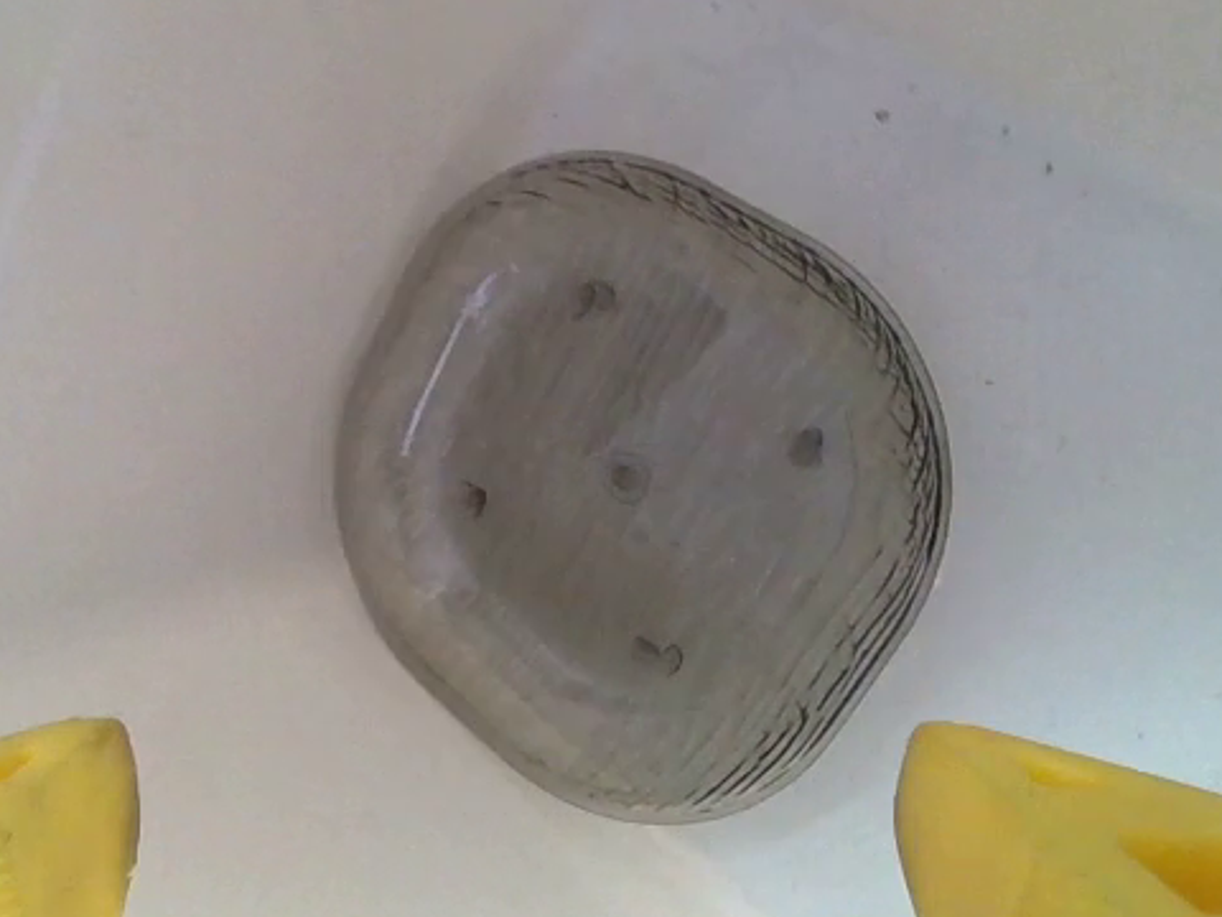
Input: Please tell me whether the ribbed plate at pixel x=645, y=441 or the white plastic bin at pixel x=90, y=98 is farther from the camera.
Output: The ribbed plate
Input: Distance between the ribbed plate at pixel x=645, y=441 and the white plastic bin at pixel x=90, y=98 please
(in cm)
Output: 14.3 cm
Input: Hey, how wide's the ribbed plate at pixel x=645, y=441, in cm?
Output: 14.6 cm
